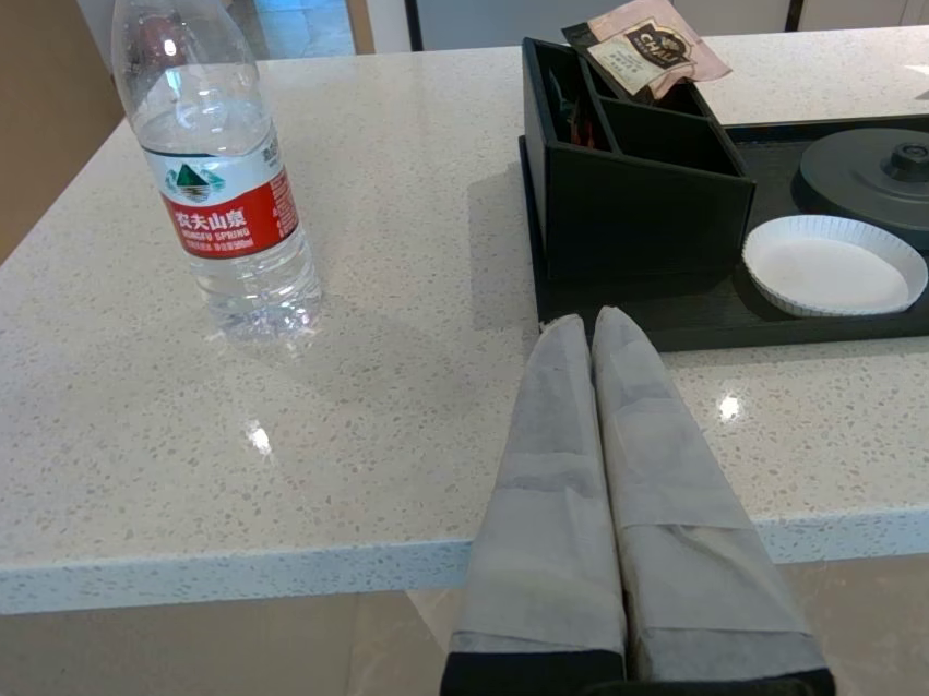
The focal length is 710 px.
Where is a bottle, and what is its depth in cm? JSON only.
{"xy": [180, 52], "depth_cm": 30.6}
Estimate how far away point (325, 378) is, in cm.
39.0
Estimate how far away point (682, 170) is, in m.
0.389
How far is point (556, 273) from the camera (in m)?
0.432
